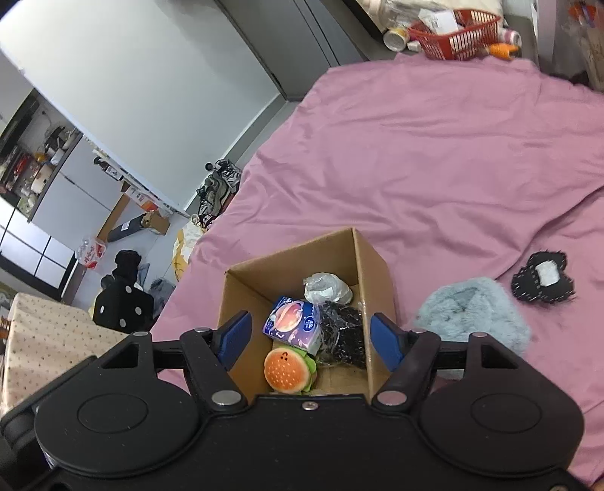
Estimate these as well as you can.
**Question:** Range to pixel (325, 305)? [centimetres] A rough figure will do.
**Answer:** ~28 cm.

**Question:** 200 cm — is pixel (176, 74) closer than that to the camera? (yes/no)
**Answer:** Yes.

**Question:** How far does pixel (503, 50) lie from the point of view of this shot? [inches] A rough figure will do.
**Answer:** ~14 in.

